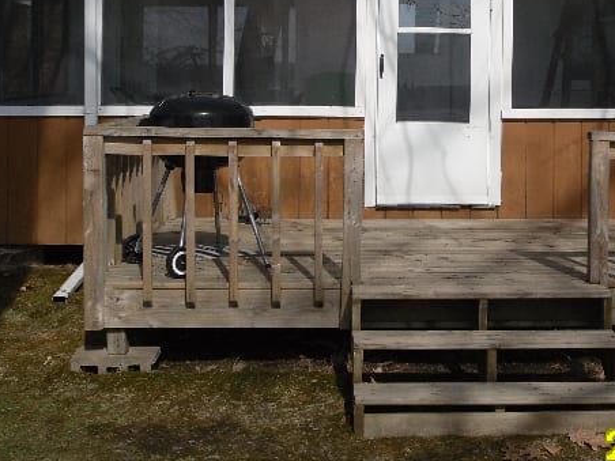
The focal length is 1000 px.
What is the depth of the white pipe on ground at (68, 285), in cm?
645.3
